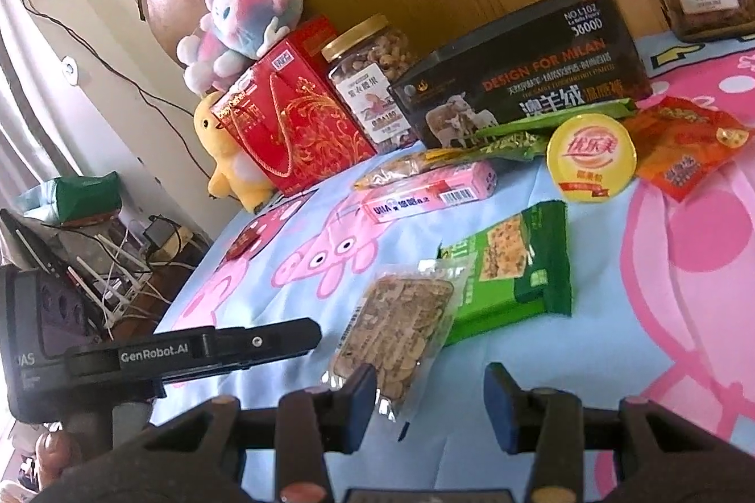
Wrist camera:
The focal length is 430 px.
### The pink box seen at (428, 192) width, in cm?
about 2.8 cm

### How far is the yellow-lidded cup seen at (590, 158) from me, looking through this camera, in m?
about 0.202 m

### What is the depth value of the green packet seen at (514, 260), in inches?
about 7.4 in

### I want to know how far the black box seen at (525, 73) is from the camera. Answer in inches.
about 11.2 in

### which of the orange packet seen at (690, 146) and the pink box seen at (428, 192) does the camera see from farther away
the pink box

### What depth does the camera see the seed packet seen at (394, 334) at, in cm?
about 19.9 cm

